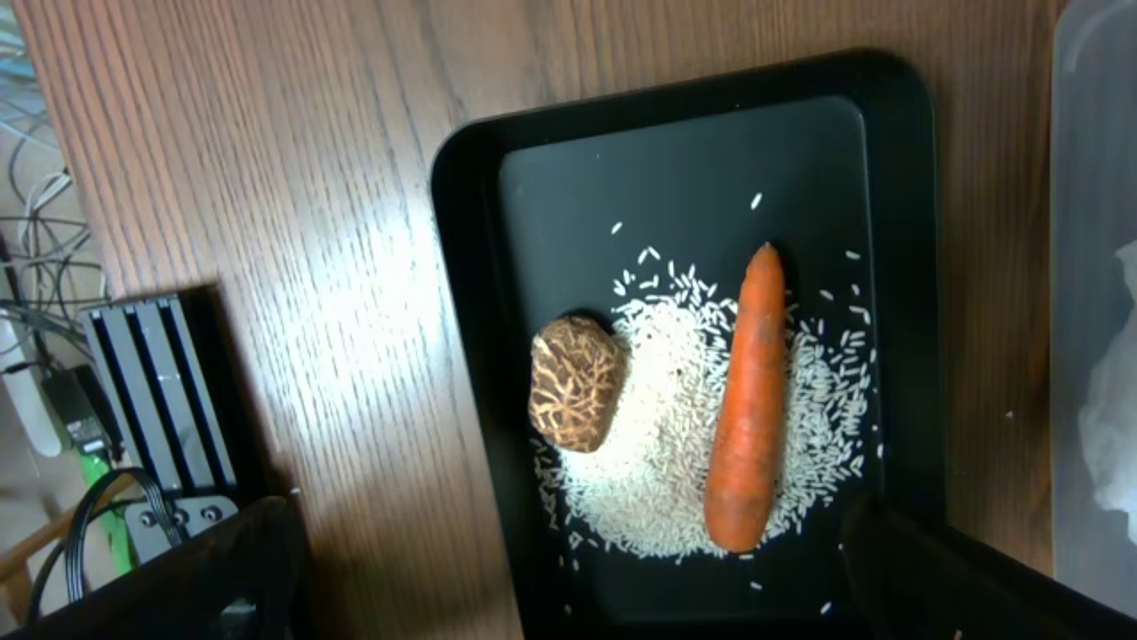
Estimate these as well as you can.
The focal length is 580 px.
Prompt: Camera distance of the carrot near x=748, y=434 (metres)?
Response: Approximately 0.250 metres.

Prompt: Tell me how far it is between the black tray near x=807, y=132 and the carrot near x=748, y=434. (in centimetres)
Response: I get 13.0 centimetres.

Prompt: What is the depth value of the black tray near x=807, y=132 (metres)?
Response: The camera is 0.239 metres from the black tray near x=807, y=132.

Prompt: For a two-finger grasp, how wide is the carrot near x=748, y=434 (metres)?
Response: Just about 0.024 metres.

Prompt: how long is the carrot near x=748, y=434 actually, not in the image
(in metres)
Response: It's 0.129 metres long.

